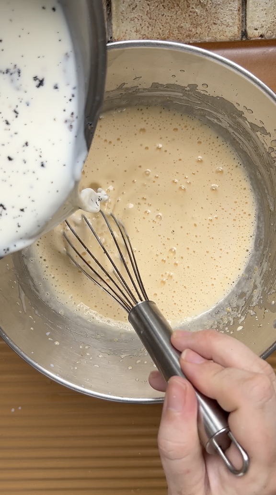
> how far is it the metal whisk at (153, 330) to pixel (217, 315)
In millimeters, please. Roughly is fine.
118 mm
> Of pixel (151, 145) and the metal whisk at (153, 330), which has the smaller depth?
The metal whisk at (153, 330)
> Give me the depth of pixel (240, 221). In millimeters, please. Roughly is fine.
436 mm
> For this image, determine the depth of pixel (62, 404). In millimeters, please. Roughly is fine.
419 mm
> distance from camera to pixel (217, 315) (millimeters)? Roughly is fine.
434 mm
